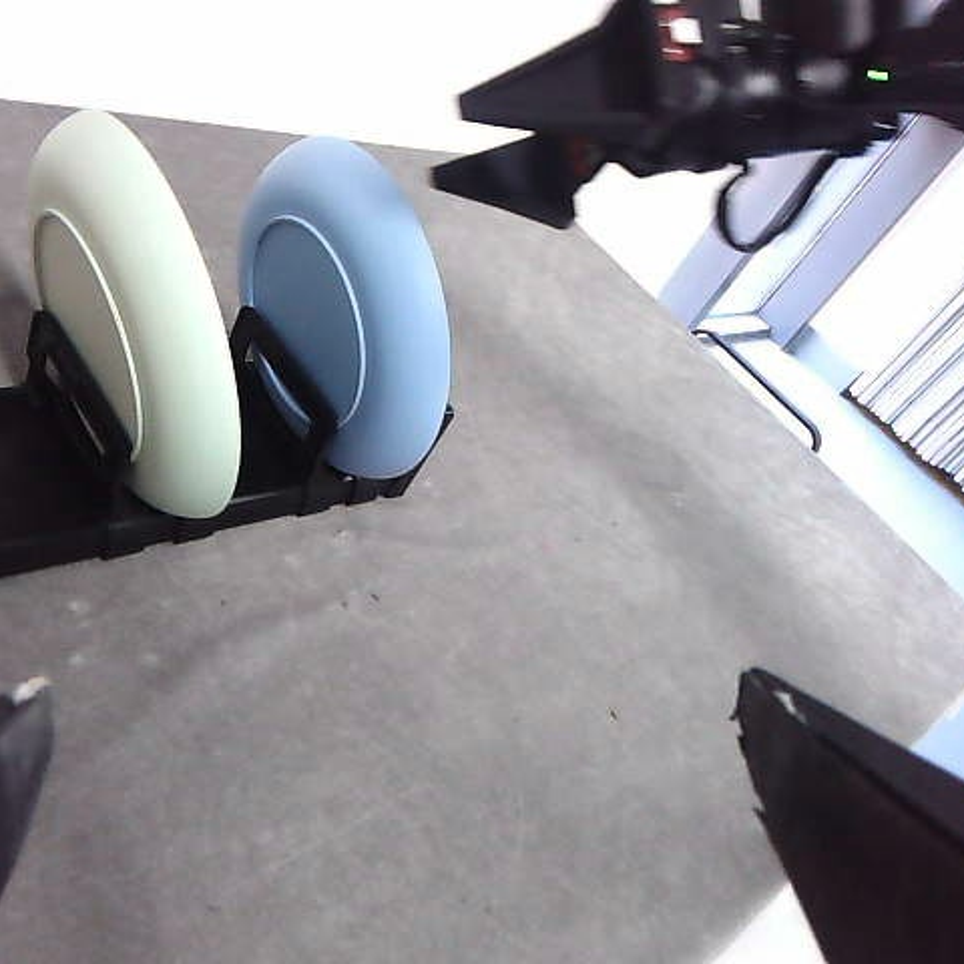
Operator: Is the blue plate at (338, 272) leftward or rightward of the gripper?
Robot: left
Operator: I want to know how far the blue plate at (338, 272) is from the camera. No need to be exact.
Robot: about 47 cm
